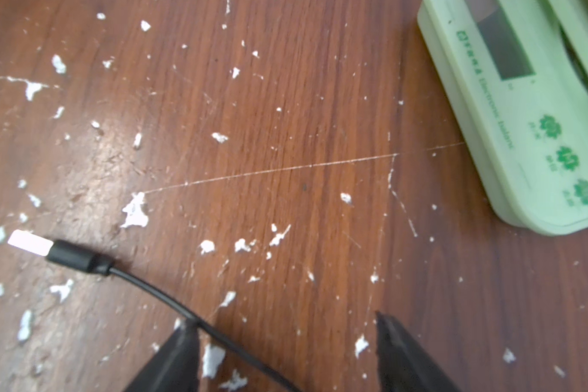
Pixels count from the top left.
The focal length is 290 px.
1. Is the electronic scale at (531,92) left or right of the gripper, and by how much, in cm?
Right by 11.6 centimeters.
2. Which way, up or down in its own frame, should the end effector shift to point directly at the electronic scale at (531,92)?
Up.
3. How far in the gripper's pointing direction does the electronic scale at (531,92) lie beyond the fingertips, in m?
Around 0.074 meters.
